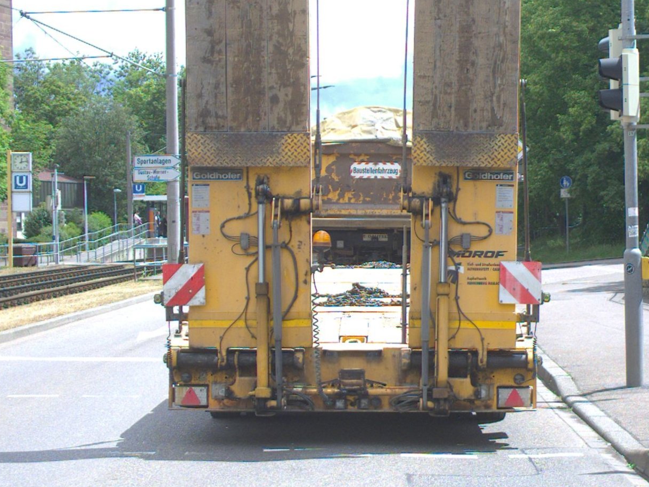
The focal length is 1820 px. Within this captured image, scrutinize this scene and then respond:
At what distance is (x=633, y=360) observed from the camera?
1867 centimetres

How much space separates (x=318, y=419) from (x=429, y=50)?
8.31 feet

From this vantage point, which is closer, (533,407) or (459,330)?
(459,330)

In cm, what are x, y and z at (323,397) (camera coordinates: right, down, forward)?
(-1, 102, 1213)

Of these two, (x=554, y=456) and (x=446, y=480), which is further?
(x=554, y=456)

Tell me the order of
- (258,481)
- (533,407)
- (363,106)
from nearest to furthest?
(258,481) < (533,407) < (363,106)

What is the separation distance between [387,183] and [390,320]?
10.1 meters

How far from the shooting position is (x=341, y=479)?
36.6 feet

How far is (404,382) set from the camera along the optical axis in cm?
1216

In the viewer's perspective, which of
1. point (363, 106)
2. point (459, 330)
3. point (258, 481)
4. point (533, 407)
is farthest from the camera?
point (363, 106)

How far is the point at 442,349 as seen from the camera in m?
12.0

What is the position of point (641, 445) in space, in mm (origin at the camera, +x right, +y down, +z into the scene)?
(2171, 1375, 12456)

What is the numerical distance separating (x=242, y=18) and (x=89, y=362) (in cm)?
900

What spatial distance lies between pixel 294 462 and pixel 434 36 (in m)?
2.89

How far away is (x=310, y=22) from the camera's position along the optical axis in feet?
38.9

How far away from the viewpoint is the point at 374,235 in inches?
931

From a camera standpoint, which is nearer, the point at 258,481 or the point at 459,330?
the point at 258,481

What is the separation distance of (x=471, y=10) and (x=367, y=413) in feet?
8.97

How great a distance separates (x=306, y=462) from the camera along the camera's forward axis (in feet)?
38.6

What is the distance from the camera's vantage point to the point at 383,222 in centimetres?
2290

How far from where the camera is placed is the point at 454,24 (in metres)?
11.9

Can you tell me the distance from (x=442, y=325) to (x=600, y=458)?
1.41 m

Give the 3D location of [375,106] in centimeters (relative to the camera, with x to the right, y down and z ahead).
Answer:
(65, -175, 2340)
